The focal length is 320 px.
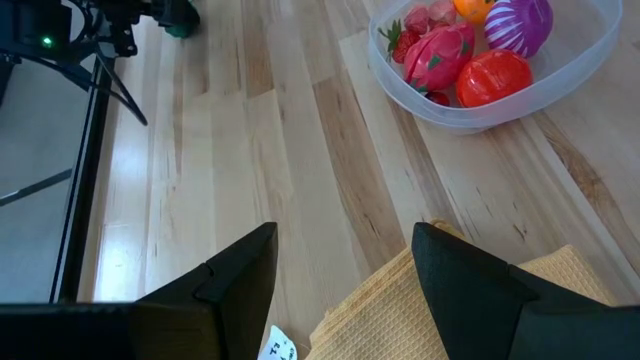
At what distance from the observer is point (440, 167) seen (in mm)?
284

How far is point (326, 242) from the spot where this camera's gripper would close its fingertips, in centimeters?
18.6

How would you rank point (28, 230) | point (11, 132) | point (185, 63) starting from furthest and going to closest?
point (11, 132) > point (28, 230) > point (185, 63)

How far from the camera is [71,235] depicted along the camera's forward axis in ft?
1.287

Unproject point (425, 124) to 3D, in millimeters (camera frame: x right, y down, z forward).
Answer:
(97, -56, 306)

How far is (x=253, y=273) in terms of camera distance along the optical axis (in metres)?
0.077

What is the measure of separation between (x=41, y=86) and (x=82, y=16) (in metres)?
2.867

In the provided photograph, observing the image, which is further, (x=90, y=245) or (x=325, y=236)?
(x=90, y=245)

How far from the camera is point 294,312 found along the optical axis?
0.276 meters

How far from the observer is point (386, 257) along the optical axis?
0.269 metres

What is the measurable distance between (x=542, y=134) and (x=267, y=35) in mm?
352

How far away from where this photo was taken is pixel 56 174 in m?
1.900

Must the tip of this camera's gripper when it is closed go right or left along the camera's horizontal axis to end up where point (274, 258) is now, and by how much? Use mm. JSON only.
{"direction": "left", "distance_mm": 25}

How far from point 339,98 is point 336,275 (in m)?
0.188

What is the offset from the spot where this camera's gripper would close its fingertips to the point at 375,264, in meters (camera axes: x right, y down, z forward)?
(0.034, 0.049, 0.160)

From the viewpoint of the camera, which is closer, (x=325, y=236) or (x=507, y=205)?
(x=507, y=205)

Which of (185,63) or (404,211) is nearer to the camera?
(404,211)

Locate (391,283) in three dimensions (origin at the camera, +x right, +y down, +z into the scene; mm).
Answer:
(46, 67, 216)

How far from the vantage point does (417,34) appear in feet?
1.041

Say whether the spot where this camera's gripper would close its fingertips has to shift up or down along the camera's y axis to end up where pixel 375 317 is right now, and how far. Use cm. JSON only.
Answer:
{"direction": "down", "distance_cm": 7.1}

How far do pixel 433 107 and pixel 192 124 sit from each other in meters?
0.299

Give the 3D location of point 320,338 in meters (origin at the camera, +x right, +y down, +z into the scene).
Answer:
(-0.002, 0.113, 0.234)

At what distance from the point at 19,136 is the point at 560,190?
10.077 ft

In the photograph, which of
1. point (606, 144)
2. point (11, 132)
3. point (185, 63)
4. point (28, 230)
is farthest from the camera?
point (11, 132)

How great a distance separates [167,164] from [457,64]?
0.345 meters

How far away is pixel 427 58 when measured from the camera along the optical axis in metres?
0.277

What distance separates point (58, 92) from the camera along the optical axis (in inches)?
91.52
